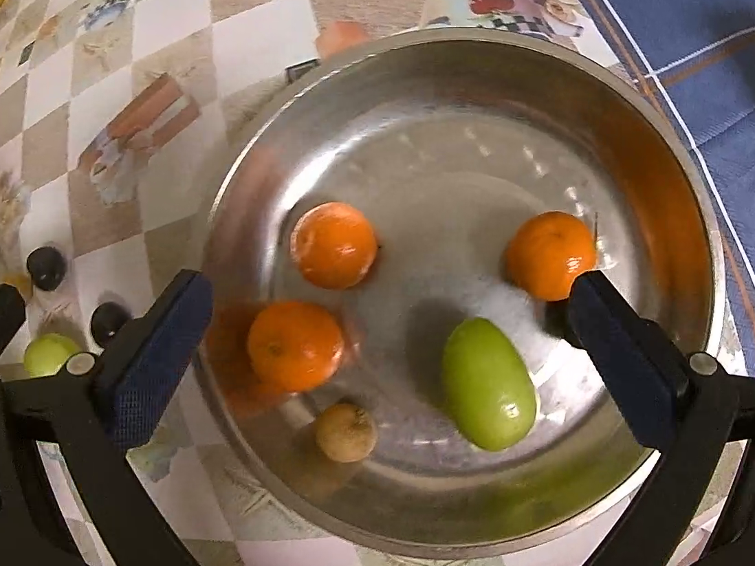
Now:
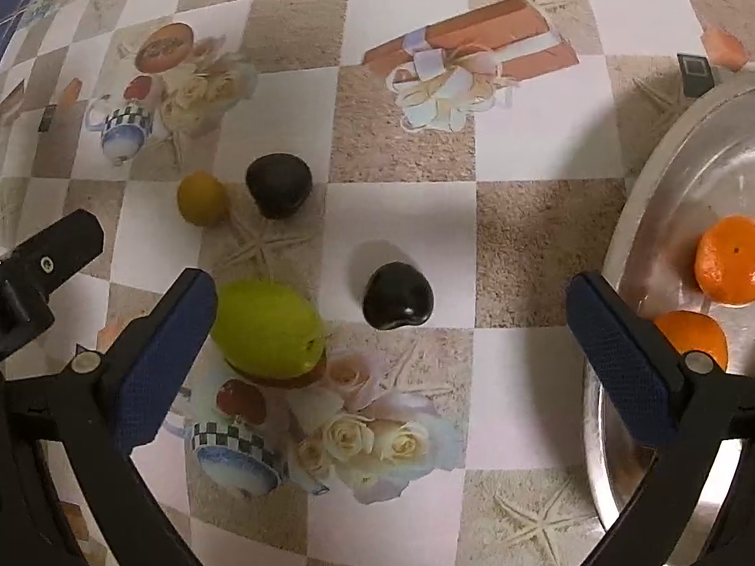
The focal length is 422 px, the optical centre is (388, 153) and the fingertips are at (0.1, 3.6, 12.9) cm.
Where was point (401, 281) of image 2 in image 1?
[102, 315]
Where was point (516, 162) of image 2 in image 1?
[164, 211]
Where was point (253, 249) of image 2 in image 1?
[51, 315]
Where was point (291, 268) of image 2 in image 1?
[71, 323]
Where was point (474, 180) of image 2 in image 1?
[142, 232]
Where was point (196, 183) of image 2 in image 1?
[16, 280]
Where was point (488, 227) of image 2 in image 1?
[155, 264]
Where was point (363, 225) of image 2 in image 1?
[94, 283]
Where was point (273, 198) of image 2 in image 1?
[40, 278]
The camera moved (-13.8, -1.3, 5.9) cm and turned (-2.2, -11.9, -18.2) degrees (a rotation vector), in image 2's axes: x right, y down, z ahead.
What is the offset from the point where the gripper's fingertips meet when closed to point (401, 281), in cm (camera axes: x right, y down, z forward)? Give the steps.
Same point in image 1: (102, 315)
Lens distortion: too large to triangulate
Depth by eye ~ 15.0 cm
Right of the camera ~ 0.5 cm
Down from the camera ~ 4.7 cm
Offset = (right, down, depth) - fingertips = (0.5, 4.7, 15.0) - (0.1, 3.6, 12.9) = (0.4, 1.1, 2.1) cm
Between the fingers? no
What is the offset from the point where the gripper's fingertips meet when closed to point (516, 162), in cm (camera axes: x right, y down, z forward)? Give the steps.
Same point in image 1: (164, 211)
Lens distortion: too large to triangulate
Depth by eye ~ 17.6 cm
Right of the camera ~ 5.5 cm
Down from the camera ~ 0.4 cm
Offset = (right, down, depth) - fingertips = (5.5, 0.4, 17.6) - (0.1, 3.6, 12.9) = (5.4, -3.2, 4.7) cm
Between the fingers? no
